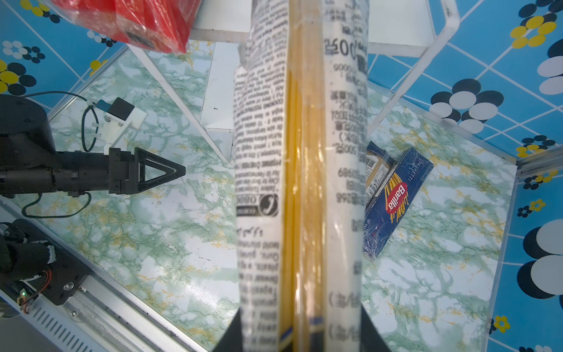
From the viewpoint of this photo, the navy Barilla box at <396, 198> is 44.1 centimeters away.
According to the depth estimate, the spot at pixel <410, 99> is 58.7 centimeters from the camera.
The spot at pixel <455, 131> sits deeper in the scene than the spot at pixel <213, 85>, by 20.2 centimeters.
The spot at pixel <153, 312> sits 39.2 centimeters from the camera.
